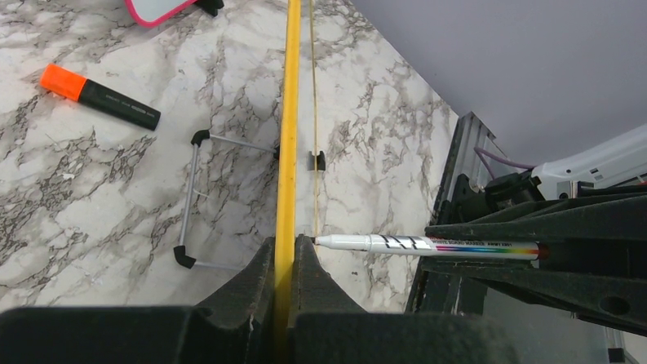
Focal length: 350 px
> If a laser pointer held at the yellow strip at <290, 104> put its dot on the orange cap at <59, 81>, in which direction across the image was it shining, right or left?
Left
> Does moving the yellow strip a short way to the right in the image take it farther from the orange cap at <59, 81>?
Yes
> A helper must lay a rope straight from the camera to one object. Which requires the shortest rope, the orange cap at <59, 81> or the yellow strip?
The yellow strip
